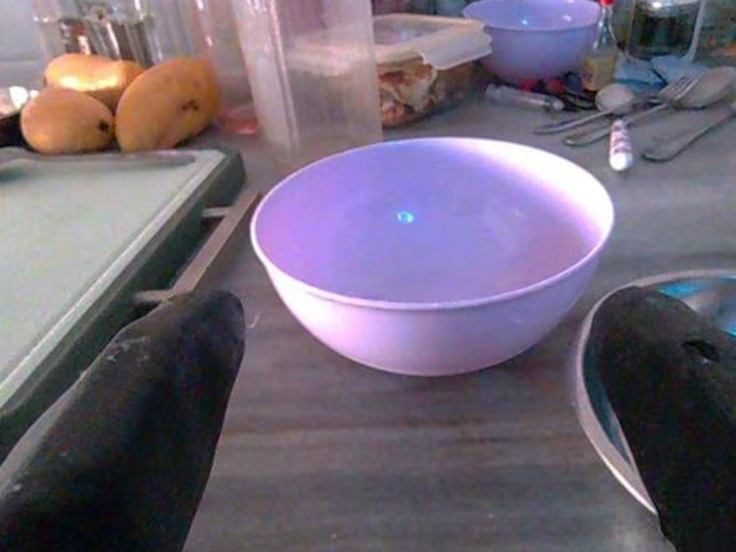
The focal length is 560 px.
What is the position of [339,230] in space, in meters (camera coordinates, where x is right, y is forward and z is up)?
(-0.014, 0.268, 0.021)

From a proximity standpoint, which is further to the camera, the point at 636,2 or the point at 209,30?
the point at 636,2

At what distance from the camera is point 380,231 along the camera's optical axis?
0.906 feet

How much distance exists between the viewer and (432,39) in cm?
43.7

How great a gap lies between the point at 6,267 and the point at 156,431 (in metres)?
0.295

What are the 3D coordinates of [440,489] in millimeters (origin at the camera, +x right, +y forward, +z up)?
(24, 186, -72)

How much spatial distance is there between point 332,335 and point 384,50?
0.305m

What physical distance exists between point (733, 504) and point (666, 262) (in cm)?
24.6

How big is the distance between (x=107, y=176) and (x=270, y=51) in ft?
0.503

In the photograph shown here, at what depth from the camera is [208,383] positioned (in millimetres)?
83

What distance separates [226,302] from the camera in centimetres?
9.5

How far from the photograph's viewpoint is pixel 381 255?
0.272 meters

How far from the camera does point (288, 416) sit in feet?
0.719

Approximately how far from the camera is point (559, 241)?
232 mm

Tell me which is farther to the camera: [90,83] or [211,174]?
[90,83]

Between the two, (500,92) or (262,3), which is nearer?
(262,3)

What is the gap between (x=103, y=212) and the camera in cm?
35.4

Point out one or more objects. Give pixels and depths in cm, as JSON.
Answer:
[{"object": "purple bowl", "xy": [429, 249], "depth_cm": 27.5}]
